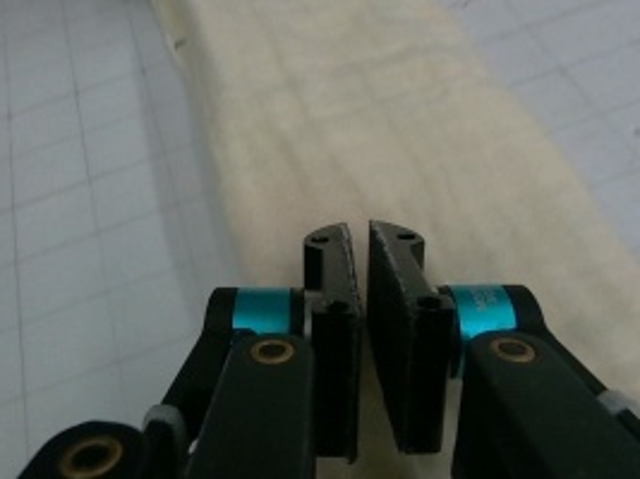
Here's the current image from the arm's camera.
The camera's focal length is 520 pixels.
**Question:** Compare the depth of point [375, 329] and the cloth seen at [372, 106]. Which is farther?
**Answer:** cloth seen at [372, 106]

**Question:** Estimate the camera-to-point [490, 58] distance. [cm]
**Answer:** 16.0

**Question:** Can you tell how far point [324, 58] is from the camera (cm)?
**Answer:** 16.8

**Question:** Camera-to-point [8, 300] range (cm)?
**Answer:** 13.6

